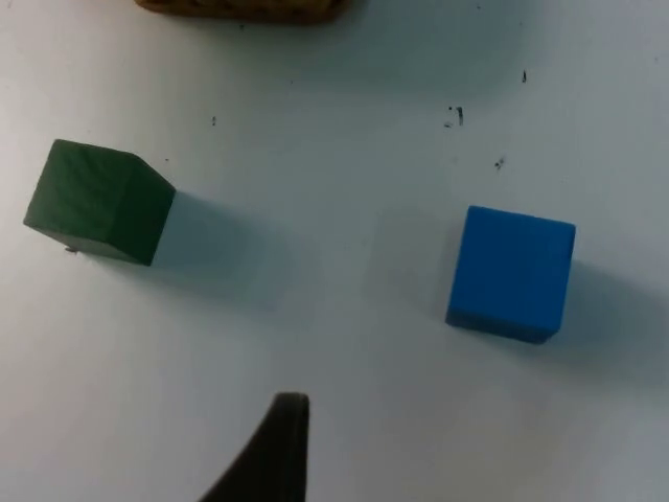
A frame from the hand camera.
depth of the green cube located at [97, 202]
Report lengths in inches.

roughly 12.9 in

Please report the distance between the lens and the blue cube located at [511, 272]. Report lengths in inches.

roughly 11.3 in

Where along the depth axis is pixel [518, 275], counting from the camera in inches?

roughly 11.3 in

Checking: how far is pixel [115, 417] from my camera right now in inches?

roughly 13.8 in

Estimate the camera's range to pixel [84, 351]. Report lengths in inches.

roughly 14.3 in

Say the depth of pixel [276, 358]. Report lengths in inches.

roughly 13.6 in

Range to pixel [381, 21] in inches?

roughly 15.3 in

